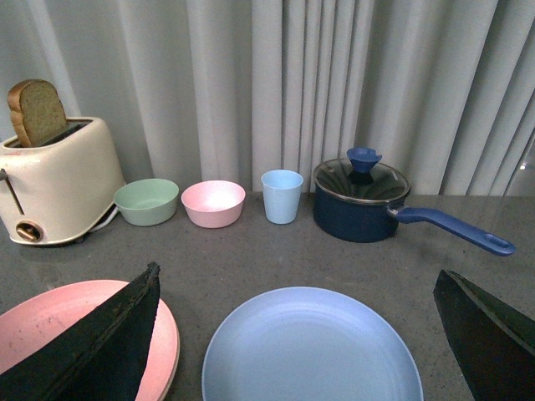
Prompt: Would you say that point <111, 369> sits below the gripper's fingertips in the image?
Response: yes

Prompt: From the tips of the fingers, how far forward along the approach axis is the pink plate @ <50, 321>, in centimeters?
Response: 19.8

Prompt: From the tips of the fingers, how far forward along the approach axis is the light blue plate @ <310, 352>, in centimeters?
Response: 17.1

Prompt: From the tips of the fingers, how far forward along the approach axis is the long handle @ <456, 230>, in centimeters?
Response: 29.8

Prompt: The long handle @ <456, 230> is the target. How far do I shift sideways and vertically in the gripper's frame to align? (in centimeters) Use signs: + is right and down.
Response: (24.7, 18.6)

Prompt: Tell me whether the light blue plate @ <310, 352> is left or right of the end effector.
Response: right

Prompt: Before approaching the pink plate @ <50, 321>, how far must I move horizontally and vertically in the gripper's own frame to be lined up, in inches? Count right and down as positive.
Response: (-10.7, 10.0)

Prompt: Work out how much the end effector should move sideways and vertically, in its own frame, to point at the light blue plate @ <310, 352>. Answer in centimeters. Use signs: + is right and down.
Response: (4.1, 27.1)

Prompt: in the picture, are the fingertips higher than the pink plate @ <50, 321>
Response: yes

